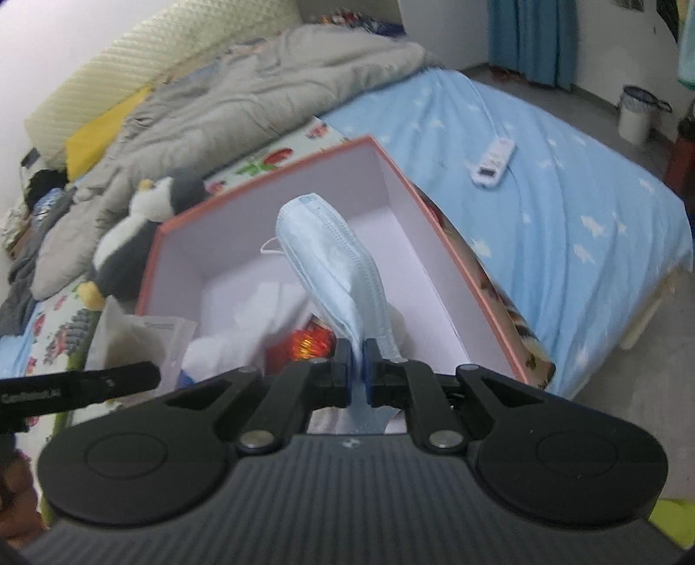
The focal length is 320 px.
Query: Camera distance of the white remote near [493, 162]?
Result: 449 millimeters
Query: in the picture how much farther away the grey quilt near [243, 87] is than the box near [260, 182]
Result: 365 millimeters
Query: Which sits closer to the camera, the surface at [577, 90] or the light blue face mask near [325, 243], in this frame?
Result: the light blue face mask near [325, 243]
